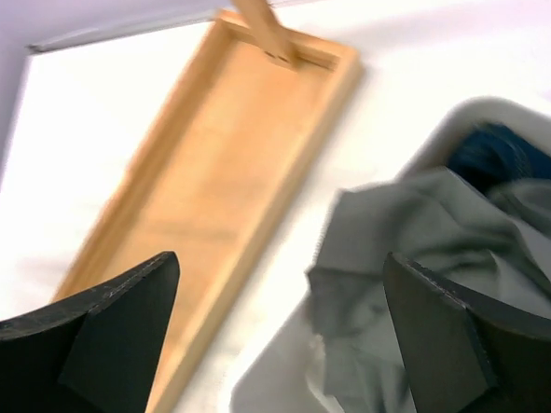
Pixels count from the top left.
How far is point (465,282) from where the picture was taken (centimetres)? 24.6 centimetres.
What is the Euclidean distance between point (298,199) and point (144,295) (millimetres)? 373 millimetres.
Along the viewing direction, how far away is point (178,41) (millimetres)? 631 millimetres.
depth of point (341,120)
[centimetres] 48.1 centimetres.
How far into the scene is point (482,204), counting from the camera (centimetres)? 22.5 centimetres.
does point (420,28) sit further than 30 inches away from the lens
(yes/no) No.
